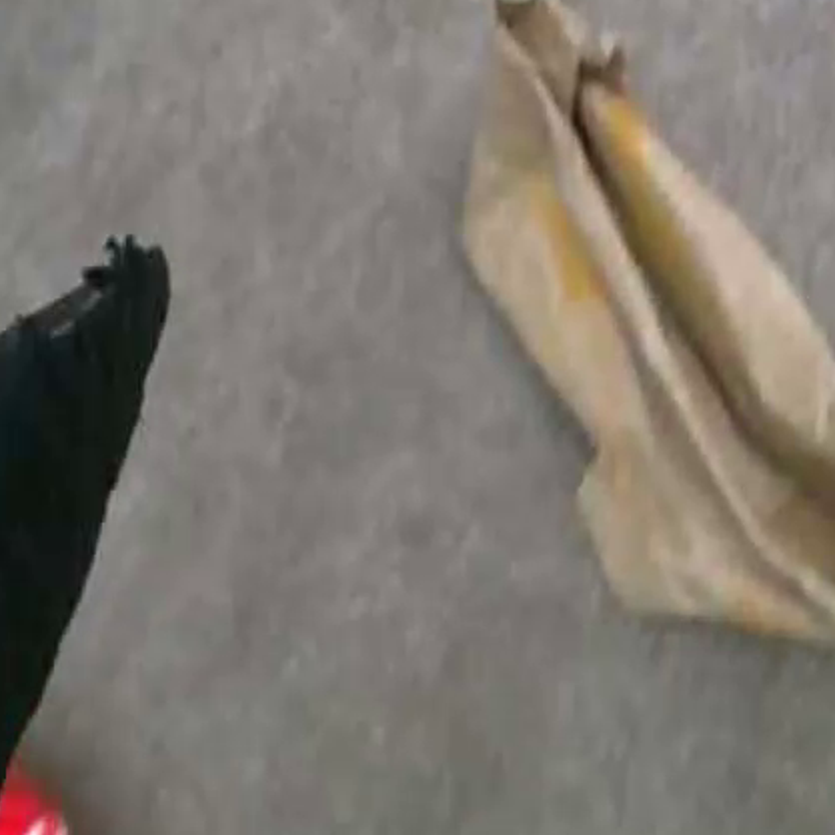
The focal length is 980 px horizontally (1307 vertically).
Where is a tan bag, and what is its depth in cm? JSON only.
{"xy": [679, 363], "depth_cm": 29.6}
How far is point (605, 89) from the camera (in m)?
0.34
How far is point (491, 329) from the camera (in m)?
0.35
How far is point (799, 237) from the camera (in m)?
0.36
